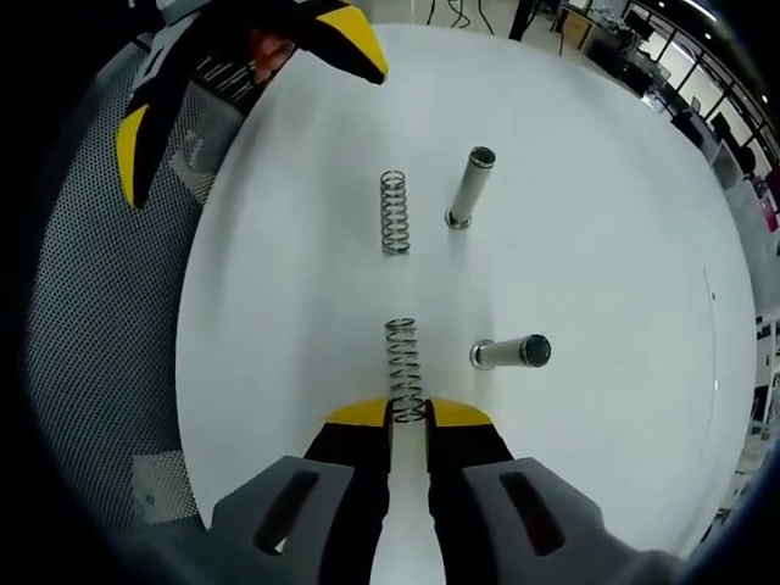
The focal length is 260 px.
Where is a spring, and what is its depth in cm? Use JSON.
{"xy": [407, 399], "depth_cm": 12.4}
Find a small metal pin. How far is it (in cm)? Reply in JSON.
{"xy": [529, 352], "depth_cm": 7.7}
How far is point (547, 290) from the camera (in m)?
0.144
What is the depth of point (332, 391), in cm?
12.5
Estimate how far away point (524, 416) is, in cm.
12.2
